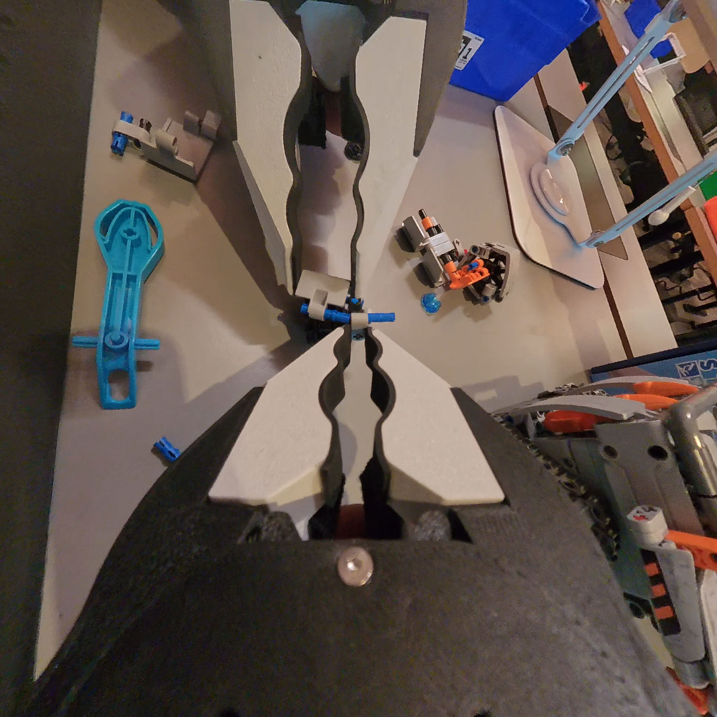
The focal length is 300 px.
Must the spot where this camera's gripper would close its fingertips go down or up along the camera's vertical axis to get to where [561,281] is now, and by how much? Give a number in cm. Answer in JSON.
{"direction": "up", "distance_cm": 7.2}

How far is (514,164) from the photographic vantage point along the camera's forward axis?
35.1 cm

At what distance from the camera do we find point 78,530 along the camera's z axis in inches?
4.43

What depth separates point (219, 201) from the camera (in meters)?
0.174

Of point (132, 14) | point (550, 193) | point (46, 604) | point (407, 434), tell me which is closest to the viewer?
point (407, 434)

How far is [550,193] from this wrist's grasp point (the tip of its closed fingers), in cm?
35.7

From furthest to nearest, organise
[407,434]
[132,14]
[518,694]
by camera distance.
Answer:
[132,14]
[407,434]
[518,694]

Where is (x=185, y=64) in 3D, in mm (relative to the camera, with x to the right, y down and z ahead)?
(-108, -183, 187)

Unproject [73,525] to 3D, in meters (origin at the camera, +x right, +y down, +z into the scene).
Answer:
(-0.106, 0.062, 0.112)

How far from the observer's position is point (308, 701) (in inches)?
1.46

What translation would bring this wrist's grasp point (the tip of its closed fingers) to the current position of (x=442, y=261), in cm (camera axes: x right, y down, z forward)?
(6.7, -6.4, 9.1)

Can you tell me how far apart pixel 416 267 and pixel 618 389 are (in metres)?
0.159

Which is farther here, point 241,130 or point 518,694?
point 241,130

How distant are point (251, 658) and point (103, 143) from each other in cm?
22.0

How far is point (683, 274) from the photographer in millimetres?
2593

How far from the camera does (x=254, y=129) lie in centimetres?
11.6

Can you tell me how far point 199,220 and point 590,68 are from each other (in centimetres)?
256.5

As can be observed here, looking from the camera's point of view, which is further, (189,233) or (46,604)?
(189,233)

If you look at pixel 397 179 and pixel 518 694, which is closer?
pixel 518 694

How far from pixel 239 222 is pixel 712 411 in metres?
0.267

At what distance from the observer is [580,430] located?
6.44 inches

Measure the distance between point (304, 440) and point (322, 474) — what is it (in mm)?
11

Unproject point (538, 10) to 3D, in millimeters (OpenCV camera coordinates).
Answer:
(168, -326, 281)

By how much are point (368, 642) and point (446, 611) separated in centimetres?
1.2

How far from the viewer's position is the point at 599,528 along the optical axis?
13.1 centimetres

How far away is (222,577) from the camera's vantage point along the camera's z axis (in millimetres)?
48

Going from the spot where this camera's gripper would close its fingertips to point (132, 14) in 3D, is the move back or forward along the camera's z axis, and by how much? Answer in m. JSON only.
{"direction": "forward", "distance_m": 0.027}
